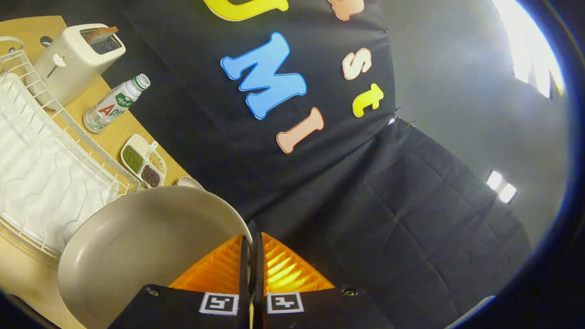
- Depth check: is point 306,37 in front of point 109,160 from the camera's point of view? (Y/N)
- N
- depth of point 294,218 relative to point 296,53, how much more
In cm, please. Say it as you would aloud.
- thirty-eight centimetres
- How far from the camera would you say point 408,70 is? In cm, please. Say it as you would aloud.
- one hundred fifteen centimetres
